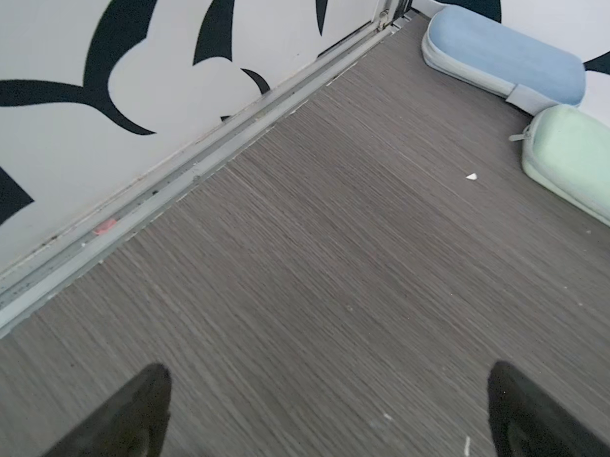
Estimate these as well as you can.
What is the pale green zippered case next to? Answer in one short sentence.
The pale green case is next to a light blue case.
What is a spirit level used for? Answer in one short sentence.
A spirit level is used to check whether a surface is perfectly horizontal or vertical.
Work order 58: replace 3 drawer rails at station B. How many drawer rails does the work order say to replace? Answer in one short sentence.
The work order says to replace 3 drawer rails.
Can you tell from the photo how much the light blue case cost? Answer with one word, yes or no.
No
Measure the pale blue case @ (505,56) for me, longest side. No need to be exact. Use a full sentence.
At full length, the pale blue case @ (505,56) measures close to 173mm.
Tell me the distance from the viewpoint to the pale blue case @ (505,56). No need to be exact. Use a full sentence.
From the look of it, the pale blue case @ (505,56) is 351mm from the camera.
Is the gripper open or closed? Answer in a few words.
It is open.
